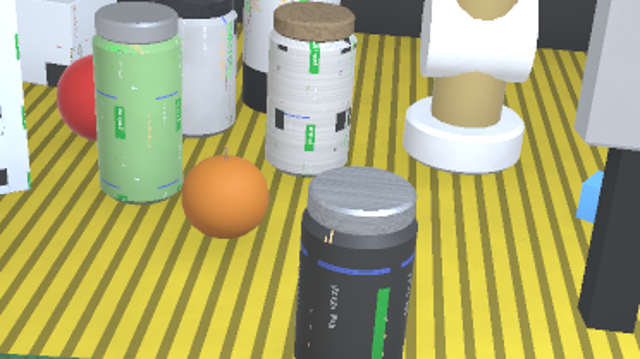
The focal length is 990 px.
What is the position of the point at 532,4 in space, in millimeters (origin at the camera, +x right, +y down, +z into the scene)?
(168, -139, 793)

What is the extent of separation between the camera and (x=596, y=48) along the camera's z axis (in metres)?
0.28

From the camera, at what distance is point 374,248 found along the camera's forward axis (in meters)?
0.51

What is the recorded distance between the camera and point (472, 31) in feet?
2.59

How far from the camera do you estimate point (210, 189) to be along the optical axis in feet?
2.21

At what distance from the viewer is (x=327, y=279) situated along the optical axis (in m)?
0.53

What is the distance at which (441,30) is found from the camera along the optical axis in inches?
31.03

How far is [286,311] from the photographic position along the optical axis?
627 mm

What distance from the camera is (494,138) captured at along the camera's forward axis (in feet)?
2.69

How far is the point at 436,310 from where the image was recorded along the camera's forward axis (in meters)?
0.64
